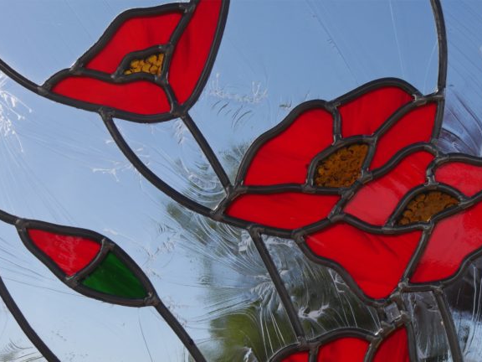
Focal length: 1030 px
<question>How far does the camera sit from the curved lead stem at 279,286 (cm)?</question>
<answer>62.9 cm</answer>
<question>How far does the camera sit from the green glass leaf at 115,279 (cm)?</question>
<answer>62.2 cm</answer>
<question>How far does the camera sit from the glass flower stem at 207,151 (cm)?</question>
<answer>63.1 cm</answer>
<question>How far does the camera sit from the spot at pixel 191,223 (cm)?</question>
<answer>62.9 cm</answer>
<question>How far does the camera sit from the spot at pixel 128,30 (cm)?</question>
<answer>62.5 cm</answer>
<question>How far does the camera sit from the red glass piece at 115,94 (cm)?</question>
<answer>62.4 cm</answer>
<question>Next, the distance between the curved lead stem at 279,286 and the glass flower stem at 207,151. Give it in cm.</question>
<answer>9.4 cm</answer>
